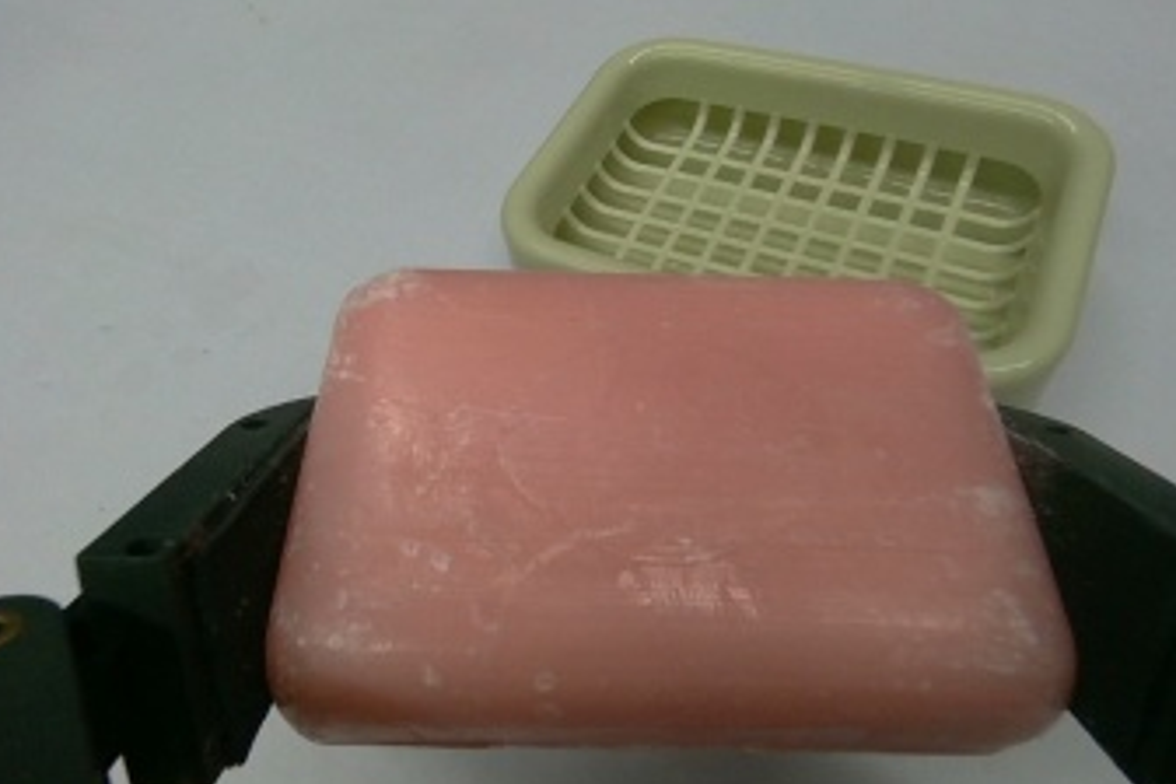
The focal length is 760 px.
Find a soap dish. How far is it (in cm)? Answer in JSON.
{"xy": [817, 187], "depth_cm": 18.7}
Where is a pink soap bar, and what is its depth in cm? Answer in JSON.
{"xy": [663, 509], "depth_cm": 7.1}
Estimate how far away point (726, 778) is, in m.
0.137
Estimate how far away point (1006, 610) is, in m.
0.066
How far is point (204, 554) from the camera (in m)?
0.066
